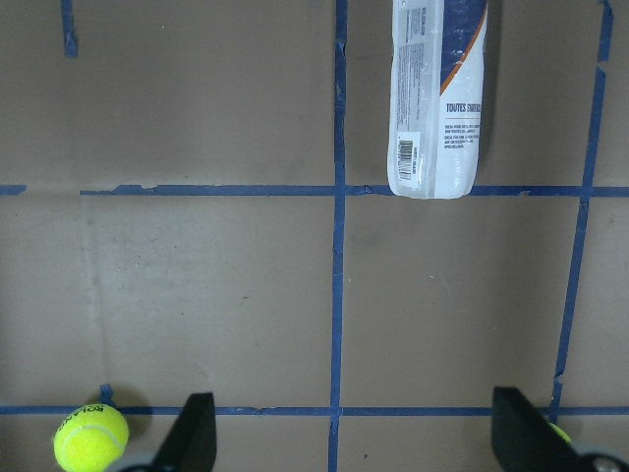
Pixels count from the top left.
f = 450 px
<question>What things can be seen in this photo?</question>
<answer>A white container with a printed label, a yellow-green tennis ball, part of another yellow-green object, blue tape lines on a brown surface, and the dark gripper fingers.</answer>
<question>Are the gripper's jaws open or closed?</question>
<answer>Open</answer>
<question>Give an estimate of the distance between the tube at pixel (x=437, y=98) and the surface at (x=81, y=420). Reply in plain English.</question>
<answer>Measured point to point, the tube at pixel (x=437, y=98) and the surface at (x=81, y=420) are 444 millimeters apart.</answer>
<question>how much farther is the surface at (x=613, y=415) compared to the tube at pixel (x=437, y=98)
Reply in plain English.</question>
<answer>In this image, the surface at (x=613, y=415) is behind the tube at pixel (x=437, y=98) by roughly 147 millimeters.</answer>
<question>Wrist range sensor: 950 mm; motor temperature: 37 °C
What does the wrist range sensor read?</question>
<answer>950 mm</answer>
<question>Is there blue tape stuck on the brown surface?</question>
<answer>Yes, strips of blue tape form a grid on the surface.</answer>
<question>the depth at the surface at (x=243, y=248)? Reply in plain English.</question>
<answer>The distance between the lens and the surface at (x=243, y=248) is 451 millimeters.</answer>
